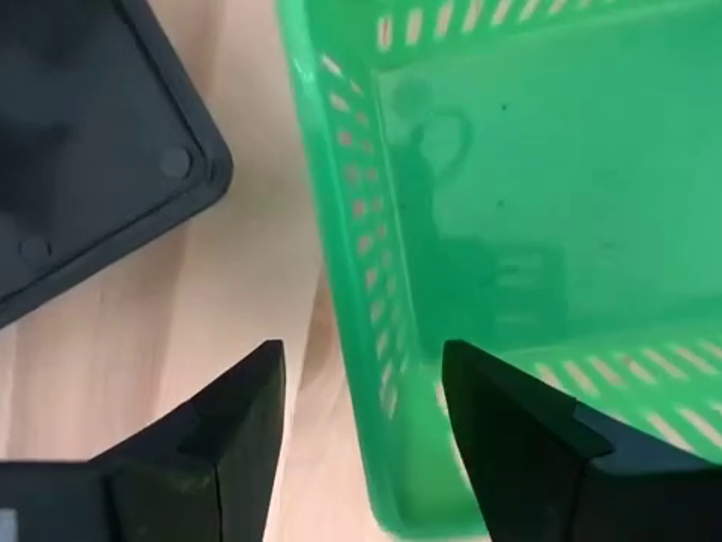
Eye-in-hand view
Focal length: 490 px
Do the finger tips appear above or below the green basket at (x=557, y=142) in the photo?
Below.

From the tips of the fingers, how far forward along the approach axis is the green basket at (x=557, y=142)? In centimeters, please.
4.2 cm.

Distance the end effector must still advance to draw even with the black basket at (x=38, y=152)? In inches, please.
2.2 in.

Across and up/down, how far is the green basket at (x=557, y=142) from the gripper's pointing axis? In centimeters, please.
5.3 cm to the right, 4.3 cm up.

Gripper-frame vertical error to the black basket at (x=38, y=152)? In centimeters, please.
3.9 cm up.

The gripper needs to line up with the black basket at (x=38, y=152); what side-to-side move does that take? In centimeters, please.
9.7 cm to the left.

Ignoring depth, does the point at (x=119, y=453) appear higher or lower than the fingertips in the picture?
Lower.

